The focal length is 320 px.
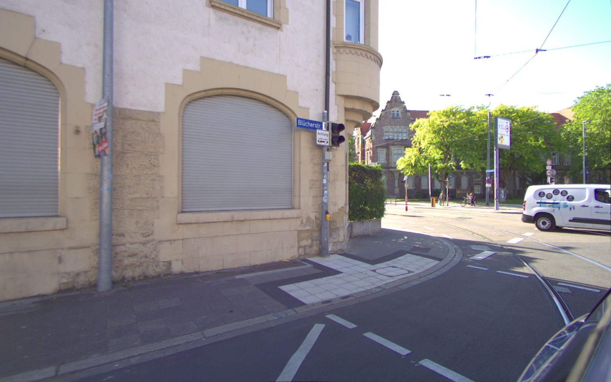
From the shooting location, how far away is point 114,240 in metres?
5.22

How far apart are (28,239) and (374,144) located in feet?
197

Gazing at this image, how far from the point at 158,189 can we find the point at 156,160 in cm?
51

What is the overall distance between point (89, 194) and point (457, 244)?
29.8ft

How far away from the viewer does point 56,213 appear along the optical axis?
16.3ft

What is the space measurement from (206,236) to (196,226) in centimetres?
27

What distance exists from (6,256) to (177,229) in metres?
2.33

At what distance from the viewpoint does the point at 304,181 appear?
733cm

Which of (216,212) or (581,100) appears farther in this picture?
(581,100)

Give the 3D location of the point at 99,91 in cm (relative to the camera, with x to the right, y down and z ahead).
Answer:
(-324, -148, 508)

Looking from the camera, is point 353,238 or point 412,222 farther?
point 412,222

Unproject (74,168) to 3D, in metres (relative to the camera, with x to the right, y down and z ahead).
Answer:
(-3.56, -0.28, 4.96)

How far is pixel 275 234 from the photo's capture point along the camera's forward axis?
687 cm

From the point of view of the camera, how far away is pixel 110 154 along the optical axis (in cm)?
492

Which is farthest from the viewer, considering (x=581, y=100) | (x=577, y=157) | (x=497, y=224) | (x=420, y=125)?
(x=577, y=157)

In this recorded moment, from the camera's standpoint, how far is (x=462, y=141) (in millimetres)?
39918

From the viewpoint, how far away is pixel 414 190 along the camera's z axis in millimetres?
56372

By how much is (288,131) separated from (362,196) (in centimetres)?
429

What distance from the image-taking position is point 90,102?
199 inches

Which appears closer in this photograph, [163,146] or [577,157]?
[163,146]

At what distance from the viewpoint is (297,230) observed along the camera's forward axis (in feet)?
23.6

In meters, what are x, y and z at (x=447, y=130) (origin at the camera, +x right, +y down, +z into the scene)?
(18.15, -6.80, 39.30)

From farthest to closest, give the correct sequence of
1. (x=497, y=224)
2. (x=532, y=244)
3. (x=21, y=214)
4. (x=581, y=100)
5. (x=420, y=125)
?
1. (x=581, y=100)
2. (x=420, y=125)
3. (x=497, y=224)
4. (x=532, y=244)
5. (x=21, y=214)
